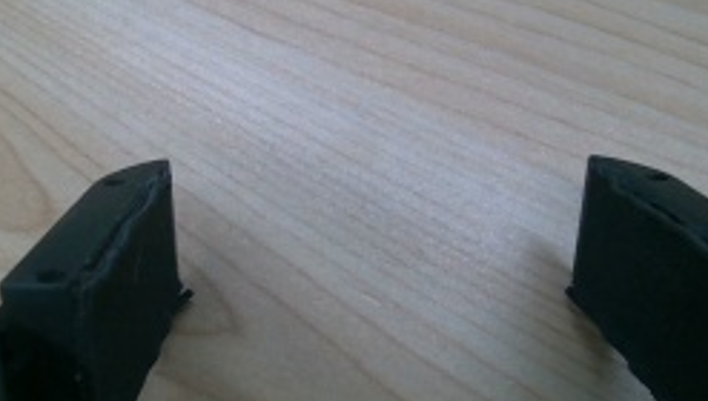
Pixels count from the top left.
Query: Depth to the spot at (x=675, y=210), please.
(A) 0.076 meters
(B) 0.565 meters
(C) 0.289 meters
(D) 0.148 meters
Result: (A)
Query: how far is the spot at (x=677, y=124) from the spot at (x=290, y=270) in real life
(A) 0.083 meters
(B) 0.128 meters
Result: (A)
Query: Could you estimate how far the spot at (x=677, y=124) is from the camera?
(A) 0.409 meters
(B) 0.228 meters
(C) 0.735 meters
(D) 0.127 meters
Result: (D)
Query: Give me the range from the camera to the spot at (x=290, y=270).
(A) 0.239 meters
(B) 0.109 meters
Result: (B)
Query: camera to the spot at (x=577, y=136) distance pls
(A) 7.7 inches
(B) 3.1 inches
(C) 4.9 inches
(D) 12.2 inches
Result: (C)
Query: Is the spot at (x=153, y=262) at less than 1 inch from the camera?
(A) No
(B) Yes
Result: (A)
